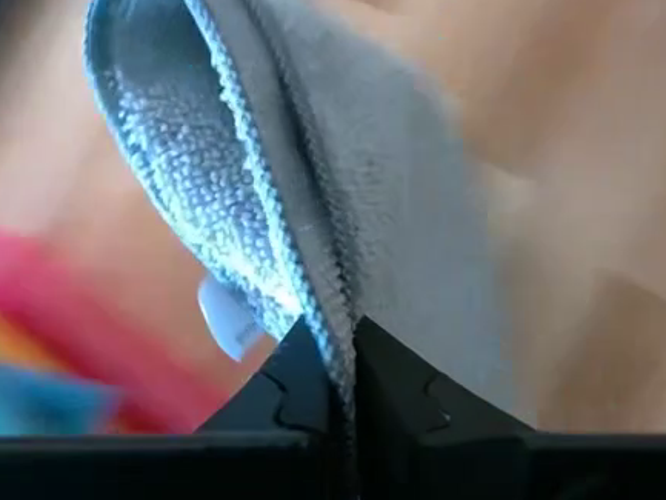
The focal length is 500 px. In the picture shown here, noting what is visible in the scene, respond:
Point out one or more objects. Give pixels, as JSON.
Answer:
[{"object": "small white tag", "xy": [229, 319]}]

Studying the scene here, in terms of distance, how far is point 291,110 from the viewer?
0.336 feet

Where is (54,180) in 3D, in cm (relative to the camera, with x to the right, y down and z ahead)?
(-13.8, -3.5, 23.6)

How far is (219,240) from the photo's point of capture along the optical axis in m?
0.13

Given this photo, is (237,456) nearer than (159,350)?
Yes

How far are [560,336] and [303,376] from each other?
0.17m

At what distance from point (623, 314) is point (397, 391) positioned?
181 mm

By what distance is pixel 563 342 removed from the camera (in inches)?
8.42

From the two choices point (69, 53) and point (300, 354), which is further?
point (69, 53)

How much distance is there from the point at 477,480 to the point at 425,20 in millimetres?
224

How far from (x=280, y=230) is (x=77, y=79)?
213 millimetres

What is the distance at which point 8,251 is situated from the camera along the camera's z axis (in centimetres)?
22.7

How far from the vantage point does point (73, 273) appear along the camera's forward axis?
0.23 m

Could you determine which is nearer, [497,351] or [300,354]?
[300,354]

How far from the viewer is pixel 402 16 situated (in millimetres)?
230

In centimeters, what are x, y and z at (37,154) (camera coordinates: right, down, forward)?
(-15.0, -4.8, 24.0)

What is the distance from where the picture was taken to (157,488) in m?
0.03

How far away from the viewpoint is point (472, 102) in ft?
0.73
